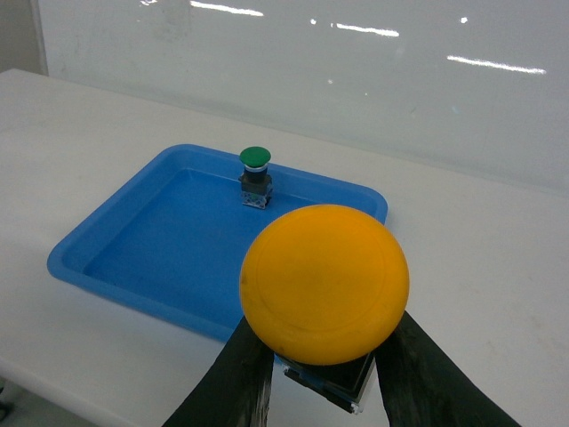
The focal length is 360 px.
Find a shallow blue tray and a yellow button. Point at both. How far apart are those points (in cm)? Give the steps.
Shallow blue tray: at (161, 249), depth ≈ 40.6 cm
Yellow button: at (324, 288), depth ≈ 7.0 cm
Difference in the image plane ≈ 15.4 cm
Depth difference = 40.6 - 7.0 = 33.6 cm
Total distance = √(difference in the image plane² + depth difference²) = √(15.4² + 33.6²) = 37.0 cm
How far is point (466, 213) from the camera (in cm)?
47.4
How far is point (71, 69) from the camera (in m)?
0.747
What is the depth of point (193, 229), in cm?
43.3
